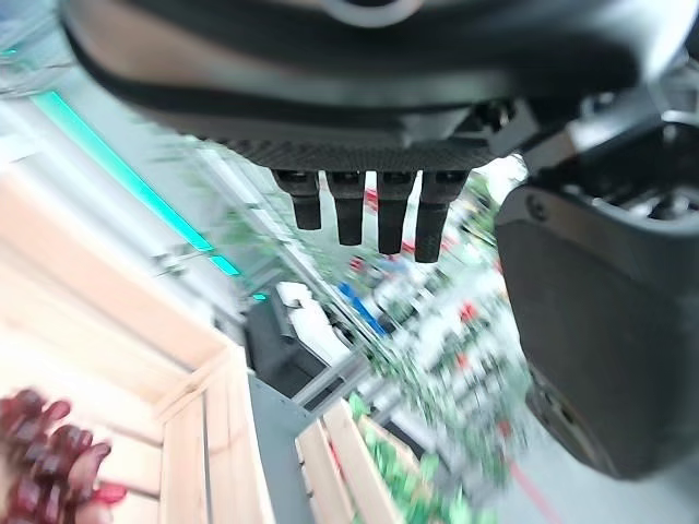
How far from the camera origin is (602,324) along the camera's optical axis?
2.73 inches

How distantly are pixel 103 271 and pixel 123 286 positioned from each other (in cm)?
2.7

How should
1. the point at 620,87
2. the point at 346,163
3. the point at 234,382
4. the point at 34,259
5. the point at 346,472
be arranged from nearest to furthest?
the point at 620,87
the point at 346,163
the point at 34,259
the point at 234,382
the point at 346,472

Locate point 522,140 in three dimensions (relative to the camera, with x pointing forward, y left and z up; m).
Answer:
(0.064, -0.030, 0.025)

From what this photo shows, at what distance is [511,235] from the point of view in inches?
3.07

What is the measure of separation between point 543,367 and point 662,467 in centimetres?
3.2

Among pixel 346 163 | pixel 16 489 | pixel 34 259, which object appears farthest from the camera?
pixel 34 259

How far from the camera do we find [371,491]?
0.603 metres

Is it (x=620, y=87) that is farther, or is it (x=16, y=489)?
(x=16, y=489)

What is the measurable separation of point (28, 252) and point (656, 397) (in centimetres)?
50.0

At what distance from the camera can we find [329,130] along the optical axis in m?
0.061

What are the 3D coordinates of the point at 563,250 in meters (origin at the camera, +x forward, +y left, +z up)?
(0.069, -0.041, 0.004)

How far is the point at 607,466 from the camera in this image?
0.087 meters

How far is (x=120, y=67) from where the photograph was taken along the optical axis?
51 millimetres

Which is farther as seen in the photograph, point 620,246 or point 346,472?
point 346,472

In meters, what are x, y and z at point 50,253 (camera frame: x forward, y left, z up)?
(0.351, 0.339, 0.019)

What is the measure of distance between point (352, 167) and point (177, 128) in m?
0.036

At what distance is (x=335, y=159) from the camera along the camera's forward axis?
0.073 m

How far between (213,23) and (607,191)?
0.071m

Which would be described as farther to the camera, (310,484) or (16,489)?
(310,484)

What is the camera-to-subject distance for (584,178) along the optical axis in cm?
6.2

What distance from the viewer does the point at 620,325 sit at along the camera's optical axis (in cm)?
6.6

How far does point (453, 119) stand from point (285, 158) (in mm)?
37
